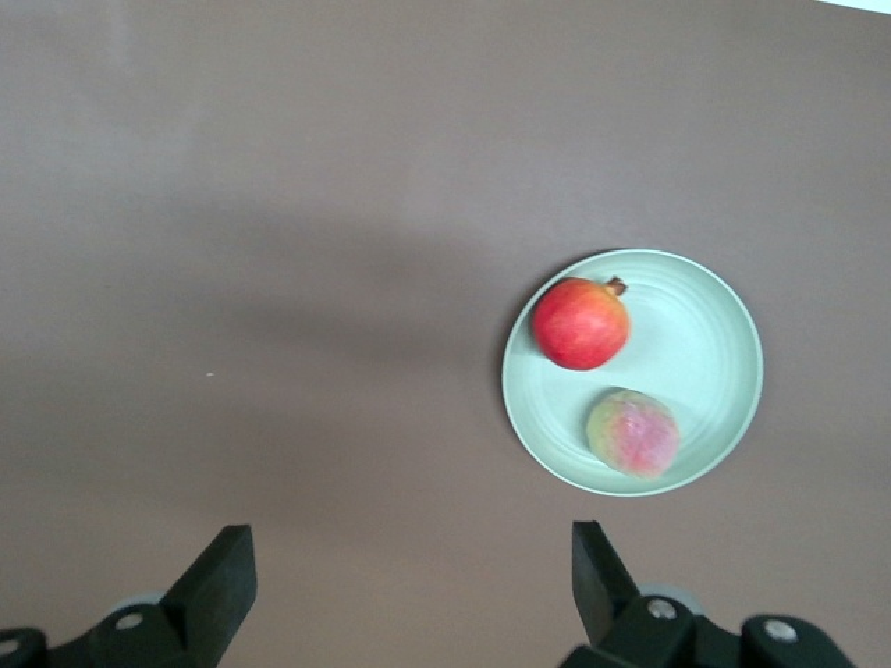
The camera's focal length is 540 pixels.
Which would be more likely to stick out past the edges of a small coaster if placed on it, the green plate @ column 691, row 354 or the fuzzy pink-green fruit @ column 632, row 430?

the green plate

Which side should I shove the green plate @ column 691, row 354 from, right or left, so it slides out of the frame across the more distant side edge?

right

